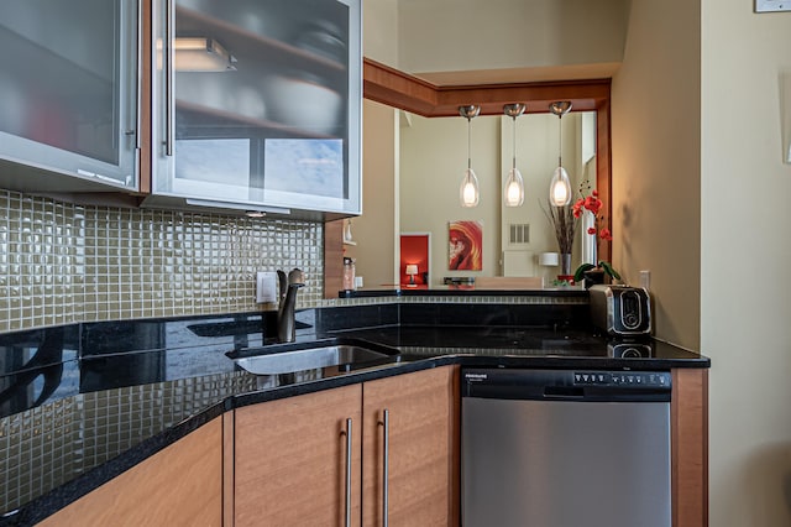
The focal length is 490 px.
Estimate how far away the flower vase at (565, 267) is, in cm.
502.3
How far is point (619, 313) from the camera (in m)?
1.826
